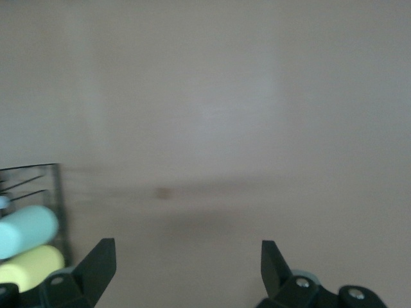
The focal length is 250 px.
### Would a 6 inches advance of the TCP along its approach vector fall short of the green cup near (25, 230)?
Yes.

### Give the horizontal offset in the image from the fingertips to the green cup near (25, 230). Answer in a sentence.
Seen from the wrist camera, the green cup near (25, 230) is offset from the fingertips by 10.8 inches left.

